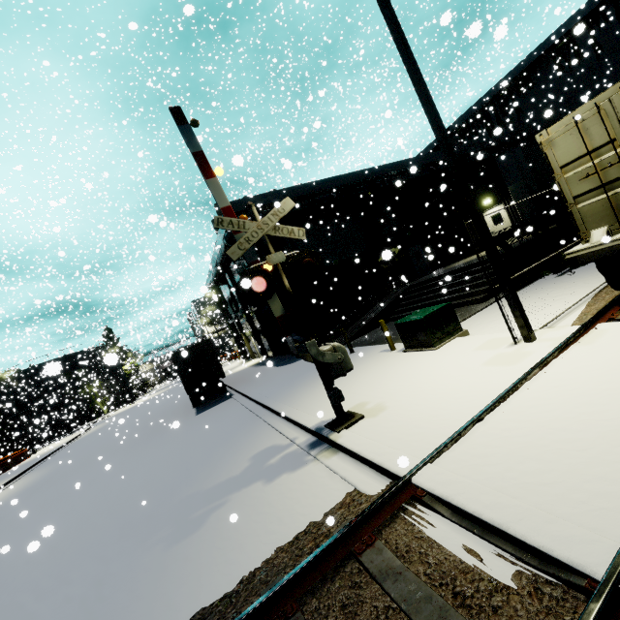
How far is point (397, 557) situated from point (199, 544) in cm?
355

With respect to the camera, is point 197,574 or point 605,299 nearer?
point 197,574

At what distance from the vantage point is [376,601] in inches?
114

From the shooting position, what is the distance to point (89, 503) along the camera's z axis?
980 cm

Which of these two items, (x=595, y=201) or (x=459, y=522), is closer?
(x=459, y=522)

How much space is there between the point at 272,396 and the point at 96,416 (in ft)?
183

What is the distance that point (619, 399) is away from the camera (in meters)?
3.84

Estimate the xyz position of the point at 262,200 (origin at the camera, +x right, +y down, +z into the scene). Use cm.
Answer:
(-307, -704, 1984)

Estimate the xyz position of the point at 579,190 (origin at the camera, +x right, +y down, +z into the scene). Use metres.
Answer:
(5.78, -2.56, 6.64)

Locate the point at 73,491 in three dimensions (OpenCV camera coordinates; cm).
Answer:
(-926, 710, 1212)

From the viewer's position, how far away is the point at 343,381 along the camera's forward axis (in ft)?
33.0

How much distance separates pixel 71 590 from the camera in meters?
5.39

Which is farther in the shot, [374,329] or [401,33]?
[374,329]

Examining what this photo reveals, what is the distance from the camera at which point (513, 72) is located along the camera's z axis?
28922 mm

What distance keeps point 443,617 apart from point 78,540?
8693 mm

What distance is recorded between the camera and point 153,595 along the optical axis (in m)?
4.37

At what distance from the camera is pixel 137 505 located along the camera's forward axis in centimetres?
794

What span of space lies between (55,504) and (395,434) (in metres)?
13.4

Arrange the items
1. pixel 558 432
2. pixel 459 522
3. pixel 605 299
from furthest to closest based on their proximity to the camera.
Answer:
pixel 605 299, pixel 558 432, pixel 459 522

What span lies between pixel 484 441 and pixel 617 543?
5.98 feet

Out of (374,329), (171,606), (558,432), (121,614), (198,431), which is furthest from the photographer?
(374,329)

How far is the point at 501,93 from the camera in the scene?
103 feet

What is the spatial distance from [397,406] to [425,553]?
3.37 meters
